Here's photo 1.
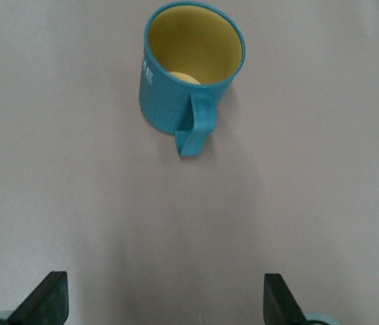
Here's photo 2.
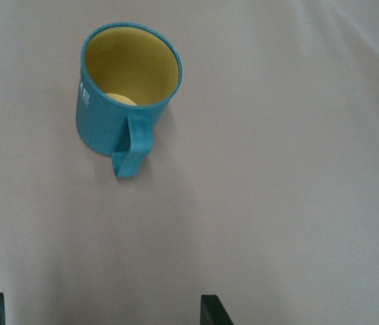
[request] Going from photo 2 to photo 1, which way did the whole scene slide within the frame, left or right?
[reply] right
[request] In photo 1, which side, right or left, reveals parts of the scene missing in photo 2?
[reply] left
